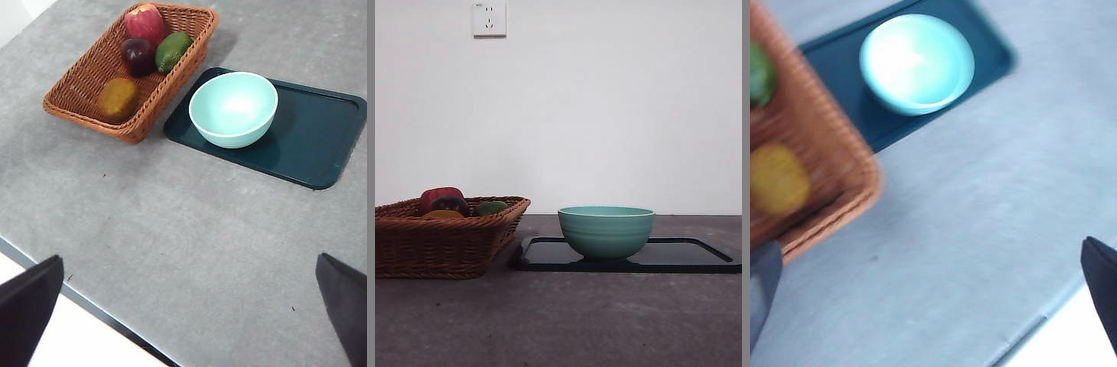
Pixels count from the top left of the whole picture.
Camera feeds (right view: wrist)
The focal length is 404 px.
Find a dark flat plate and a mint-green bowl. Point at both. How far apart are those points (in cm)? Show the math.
Dark flat plate: pixel (990, 45), depth ≈ 55.7 cm
Mint-green bowl: pixel (915, 62), depth ≈ 50.8 cm
Gap in the image plane ≈ 10.6 cm
Depth gap = 55.7 - 50.8 = 4.9 cm
Distance = √(gap in the image plane² + depth gap²) = √(10.6² + 4.9²) = 11.7 cm
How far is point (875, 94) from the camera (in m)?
0.493
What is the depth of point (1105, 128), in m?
0.547
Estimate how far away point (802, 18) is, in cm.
51.5
